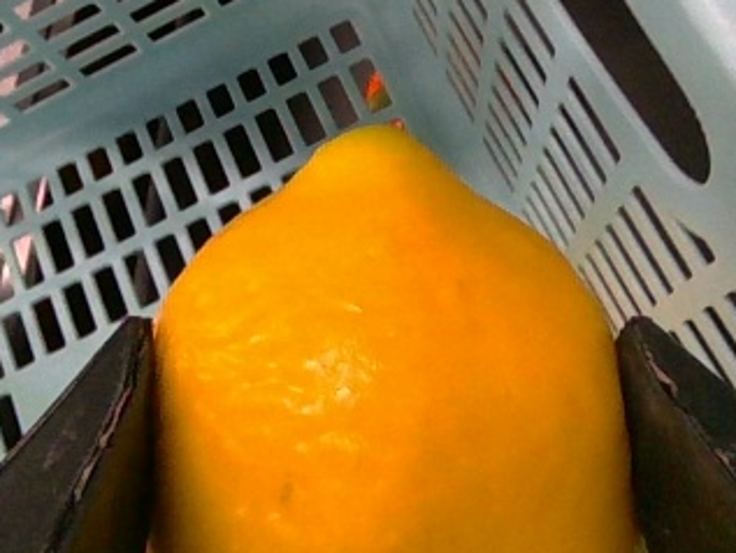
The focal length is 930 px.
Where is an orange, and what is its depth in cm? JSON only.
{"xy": [395, 479], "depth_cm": 7.8}
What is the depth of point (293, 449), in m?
0.080
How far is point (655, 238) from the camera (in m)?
0.203
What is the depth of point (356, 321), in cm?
8.5
